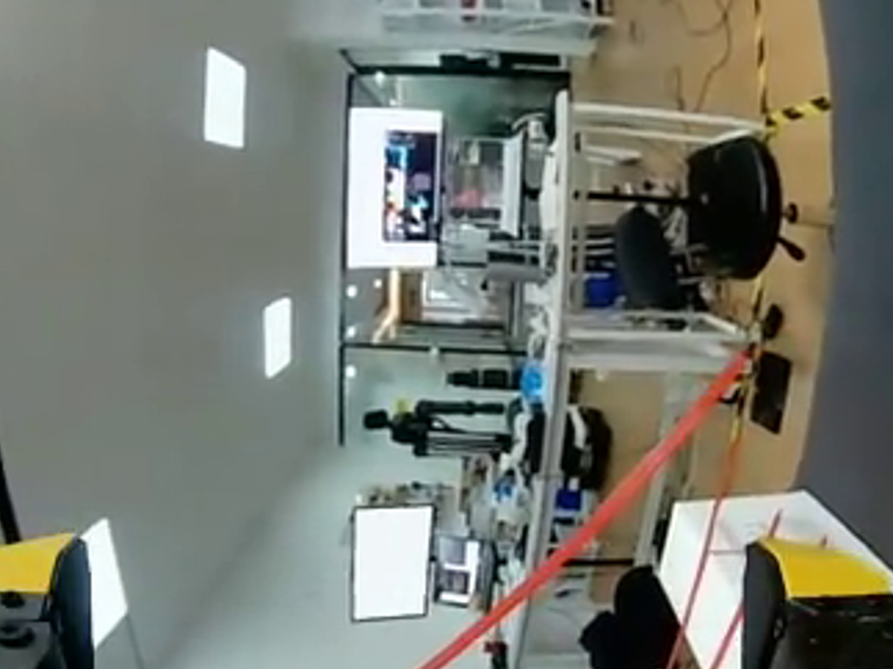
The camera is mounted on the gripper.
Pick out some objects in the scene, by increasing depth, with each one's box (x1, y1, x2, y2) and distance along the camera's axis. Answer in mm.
black office chair: [589, 135, 807, 312]; 1197 mm
large display screen: [346, 108, 442, 268]; 2160 mm
white light panel: [80, 520, 127, 647]; 2293 mm
white light panel: [351, 506, 434, 622]; 2406 mm
white light panel: [202, 50, 246, 149]; 3383 mm
white light panel: [263, 299, 293, 379]; 4731 mm

